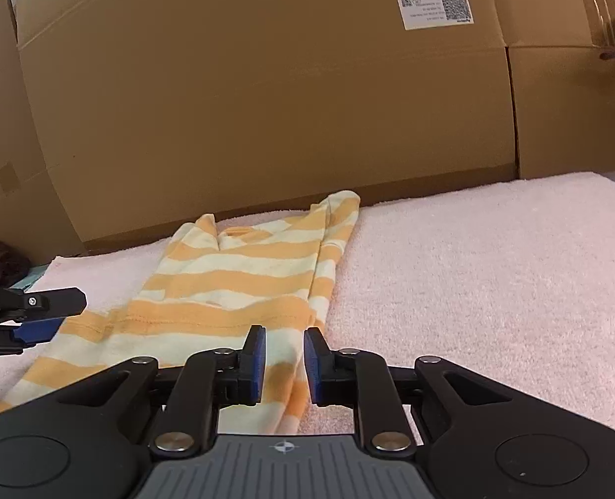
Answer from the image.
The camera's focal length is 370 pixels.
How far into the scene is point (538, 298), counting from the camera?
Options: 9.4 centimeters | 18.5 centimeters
18.5 centimeters
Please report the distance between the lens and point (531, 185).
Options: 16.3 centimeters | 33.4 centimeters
33.4 centimeters
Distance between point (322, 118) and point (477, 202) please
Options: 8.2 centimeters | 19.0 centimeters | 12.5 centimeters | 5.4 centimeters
19.0 centimeters
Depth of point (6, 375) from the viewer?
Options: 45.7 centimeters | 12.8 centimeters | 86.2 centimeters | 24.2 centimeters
24.2 centimeters
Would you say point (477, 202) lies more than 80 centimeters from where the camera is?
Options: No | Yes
No
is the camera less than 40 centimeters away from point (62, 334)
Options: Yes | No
Yes
